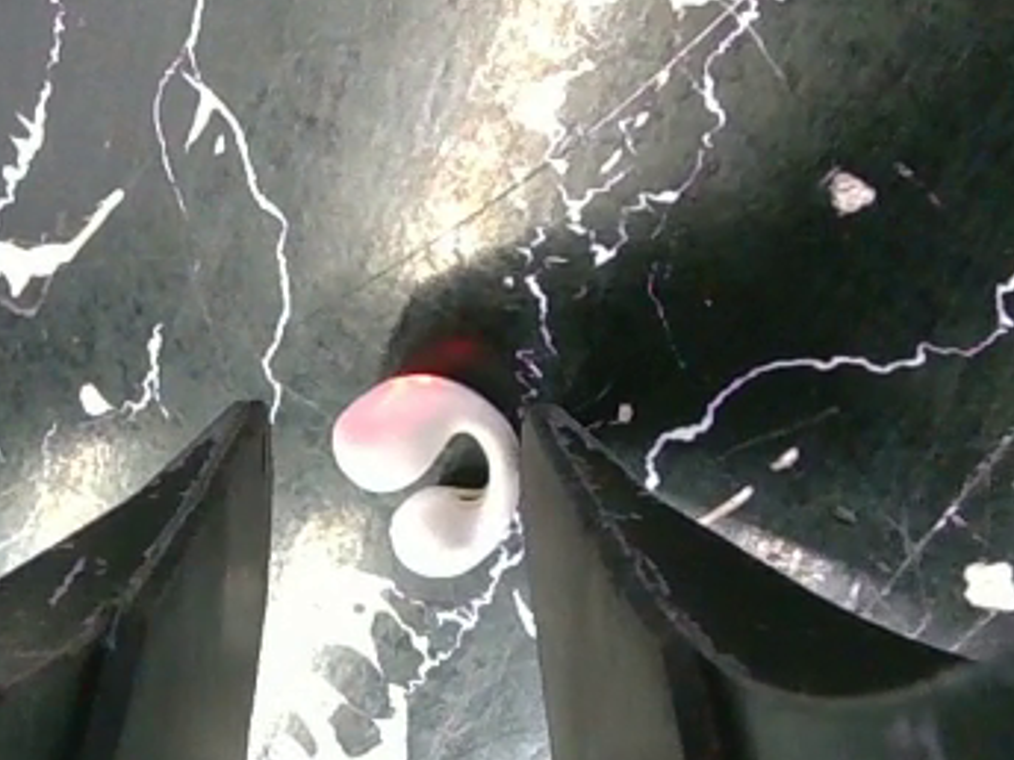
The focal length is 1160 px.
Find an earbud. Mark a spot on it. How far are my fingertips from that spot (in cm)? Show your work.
Where the fingertips would meet: pixel (386, 422), depth ≈ 14.9 cm
Earbud: pixel (393, 434), depth ≈ 15.2 cm
Ahead = object depth − fingertip depth = 15.2 − 14.9 = 0.3 cm
Right of the fingertips ≈ 0.1 cm
Down from the fingertips ≈ 0.2 cm
Total distance = √(ahead² + right² + down²) = √(0.3² + 0.1² + 0.2²) = 0.4 cm
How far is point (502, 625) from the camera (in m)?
0.17
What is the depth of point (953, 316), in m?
0.12
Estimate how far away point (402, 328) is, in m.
0.16
